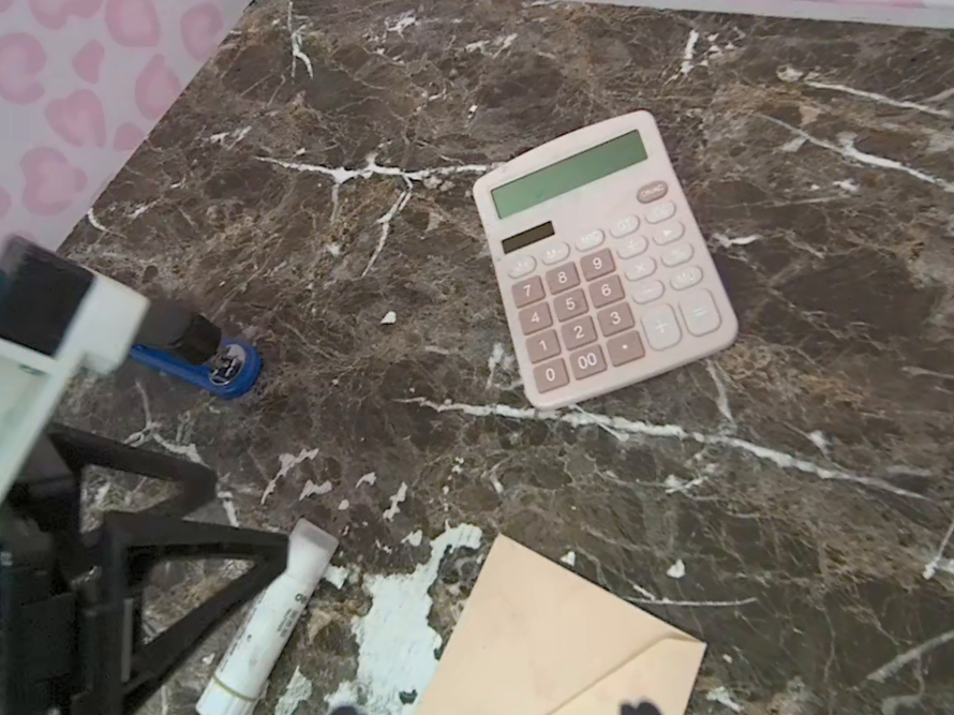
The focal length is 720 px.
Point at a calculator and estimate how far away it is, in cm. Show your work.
Pixel: (610, 285)
Endpoints: (552, 141), (640, 380)
Size in pixels = √((640 − 552)² + (380 − 141)²) = 255 px
True size ≈ 14.7 cm
Distance from the camera = focal length × true size ÷ size in pixels = 720 × 14.7 ÷ 255 = 41.5 cm
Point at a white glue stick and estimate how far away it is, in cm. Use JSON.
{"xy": [238, 683], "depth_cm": 36.5}
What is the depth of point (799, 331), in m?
0.377
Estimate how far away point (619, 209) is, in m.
0.426
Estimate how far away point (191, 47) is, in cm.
79.9
